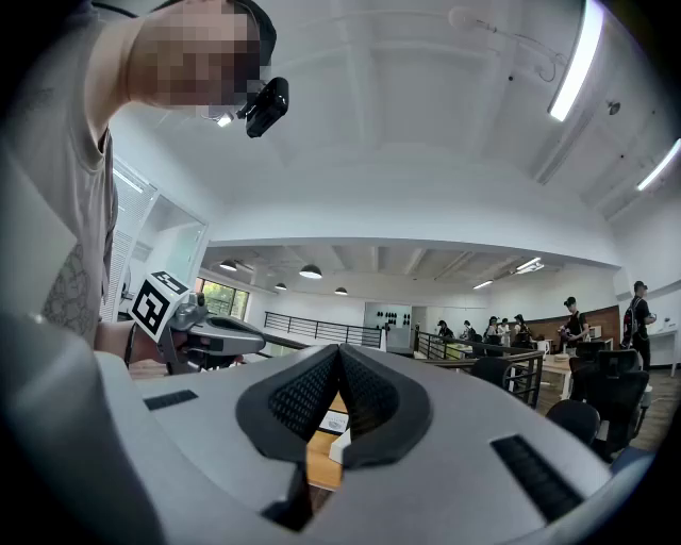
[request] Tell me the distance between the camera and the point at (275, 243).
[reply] 205 cm
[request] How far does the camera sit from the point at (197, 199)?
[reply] 187 cm
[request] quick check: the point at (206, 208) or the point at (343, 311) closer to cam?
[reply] the point at (206, 208)
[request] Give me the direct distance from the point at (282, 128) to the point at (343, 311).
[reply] 583 cm
